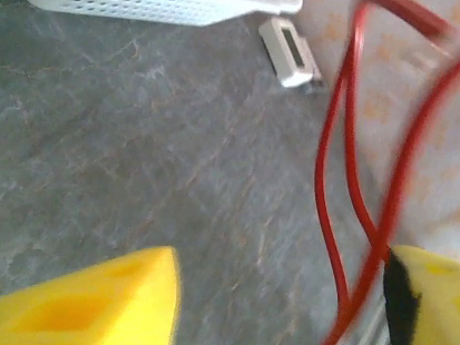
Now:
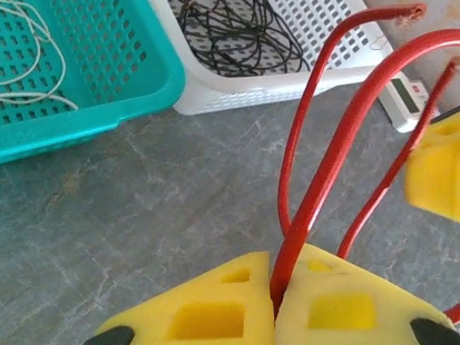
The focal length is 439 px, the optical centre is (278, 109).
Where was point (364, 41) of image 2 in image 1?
out of view
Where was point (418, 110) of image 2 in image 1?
[304, 65]
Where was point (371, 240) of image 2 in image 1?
[250, 194]
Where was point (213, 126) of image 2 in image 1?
[77, 33]
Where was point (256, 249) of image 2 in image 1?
[122, 193]
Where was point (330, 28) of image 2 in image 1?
out of view
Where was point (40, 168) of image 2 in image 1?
out of view
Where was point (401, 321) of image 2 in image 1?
on the gripper
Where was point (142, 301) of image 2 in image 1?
out of view
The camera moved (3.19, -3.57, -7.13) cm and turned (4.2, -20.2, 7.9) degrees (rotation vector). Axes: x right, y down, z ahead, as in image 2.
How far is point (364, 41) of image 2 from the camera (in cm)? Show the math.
In image 1: out of view, so can't triangulate
Depth ≈ 50.1 cm
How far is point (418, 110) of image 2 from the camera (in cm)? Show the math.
In image 1: (304, 65)
Lens distortion: small
With the camera's turn undone = (304, 65) rotated by (-4.2, 20.2, -7.9) degrees = (464, 80)
Shift in x = 464 - 418 = 46 px
Pixels from centre = 464 - 278 = 186 px
Depth = (focal length × move right - pixels from centre × move ahead) / shift = (439 × 3.19 - 186 × (-7.13)) / 46 = (1400.41 - (-1326.18)) / 46 = 2726.59 / 46 = 59.3 cm
